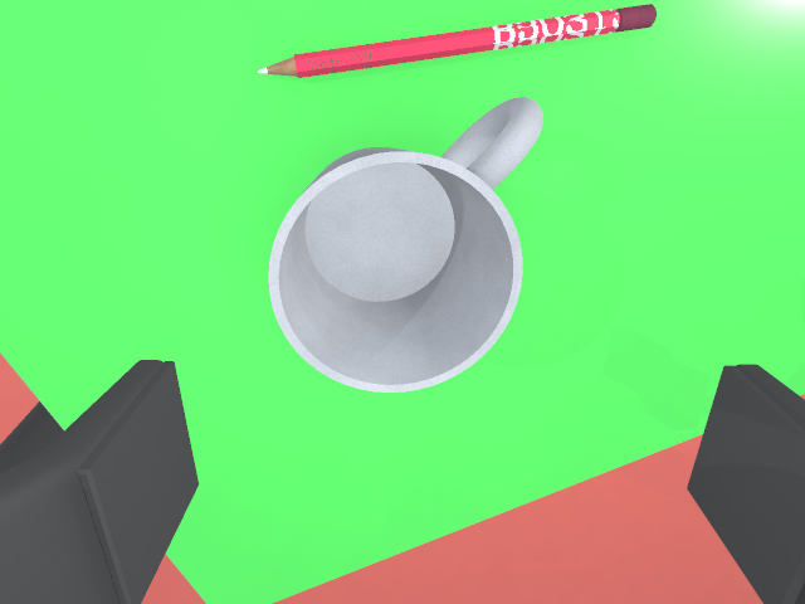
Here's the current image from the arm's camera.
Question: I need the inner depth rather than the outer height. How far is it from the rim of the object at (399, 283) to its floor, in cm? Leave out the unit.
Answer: 5.6

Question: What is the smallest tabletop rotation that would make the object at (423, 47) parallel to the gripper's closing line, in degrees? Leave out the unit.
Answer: 8

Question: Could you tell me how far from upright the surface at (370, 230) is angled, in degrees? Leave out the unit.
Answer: 90

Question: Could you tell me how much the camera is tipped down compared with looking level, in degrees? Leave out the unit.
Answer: 66

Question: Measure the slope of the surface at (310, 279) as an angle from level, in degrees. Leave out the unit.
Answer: 85

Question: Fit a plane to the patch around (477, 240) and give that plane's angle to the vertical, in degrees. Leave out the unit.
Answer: 5

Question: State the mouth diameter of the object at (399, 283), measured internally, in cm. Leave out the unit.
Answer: 6.8

